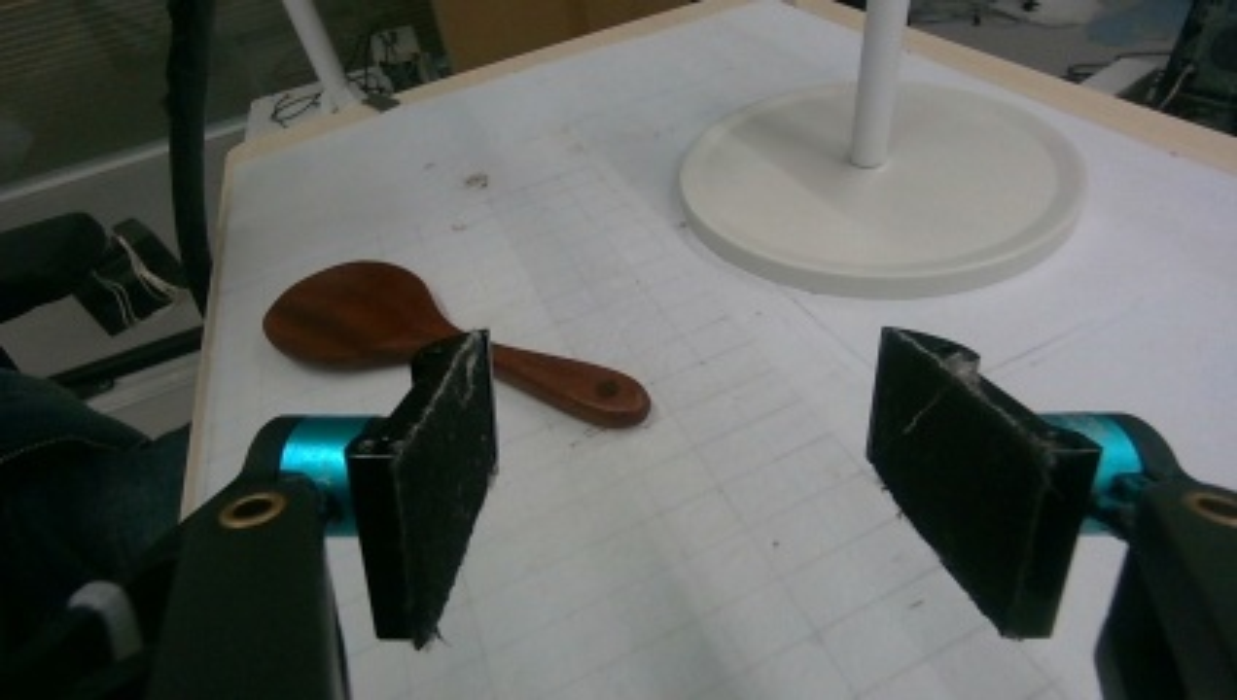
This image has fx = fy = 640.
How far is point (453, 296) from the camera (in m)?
0.34
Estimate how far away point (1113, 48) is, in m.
1.84
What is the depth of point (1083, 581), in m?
0.19
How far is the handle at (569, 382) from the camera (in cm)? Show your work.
Actual size ≈ 2.1 cm
Endpoints: (561, 409), (576, 362)
Size in the image = √((576 − 561)² + (409 − 362)²) = 49 px
Distance from the camera = focal length × actual size ÷ size in the image = 640 × 2.1 ÷ 49 = 27.4 cm
